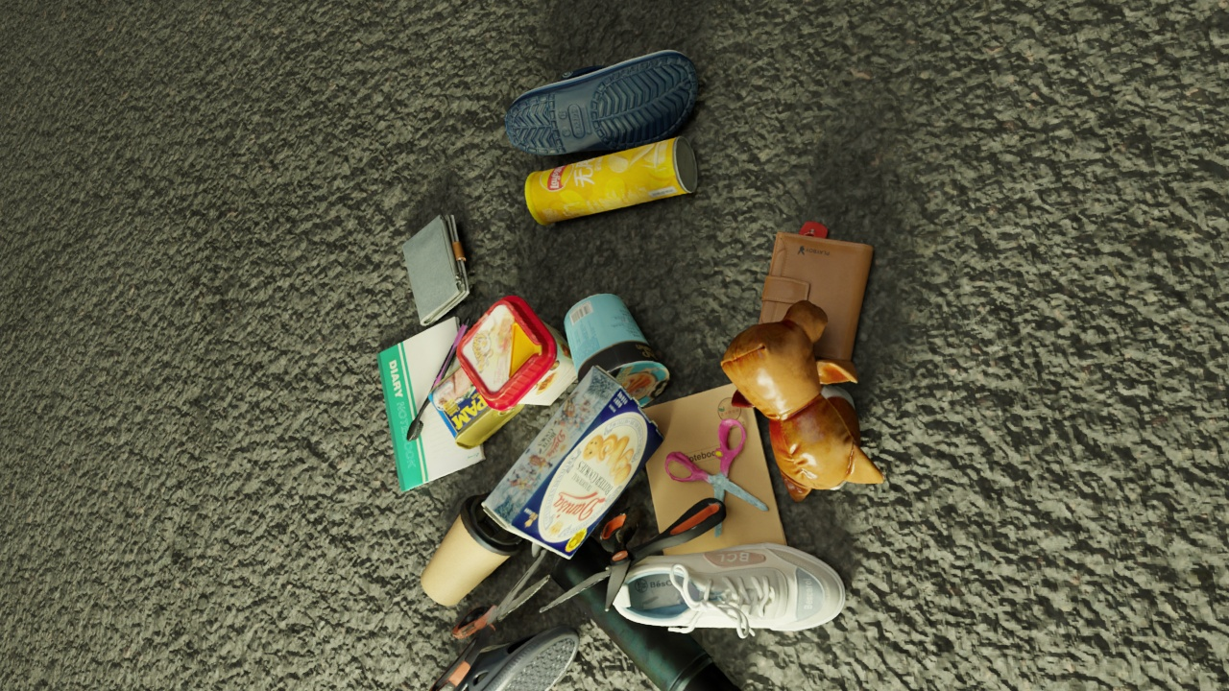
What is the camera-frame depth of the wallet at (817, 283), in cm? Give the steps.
Opposite edges: (841, 240), (818, 357)
Actual size parallel to the image plane ≈ 13.0 cm
Apparent size = √((841 − 818)² + (357 − 240)²) = 119 px
Focal length ≈ 880 px
Depth = focal length × actual size ÷ apparent size = 880 × 13.0 ÷ 119 = 96.1 cm
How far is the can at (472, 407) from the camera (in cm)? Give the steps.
Opposite edges: (436, 388), (499, 429)
Actual size parallel to the image plane ≈ 9.8 cm
Apparent size = √((499 − 436)² + (429 − 388)²) = 75 px
Depth = focal length × actual size ÷ apparent size = 880 × 9.8 ÷ 75 = 115.0 cm
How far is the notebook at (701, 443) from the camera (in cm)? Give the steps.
Opposite edges: (688, 395), (725, 548)
Actual size parallel to the image plane ≈ 17.7 cm
Apparent size = √((725 − 688)² + (548 − 395)²) = 157 px
Depth = focal length × actual size ÷ apparent size = 880 × 17.7 ÷ 157 = 99.2 cm
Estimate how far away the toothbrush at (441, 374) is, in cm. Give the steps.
Opposite edges: (464, 322), (409, 441)
Actual size parallel to the image plane ≈ 17.9 cm
Apparent size = √((464 − 409)² + (441 − 322)²) = 131 px
Depth = focal length × actual size ÷ apparent size = 880 × 17.9 ÷ 131 = 120.2 cm
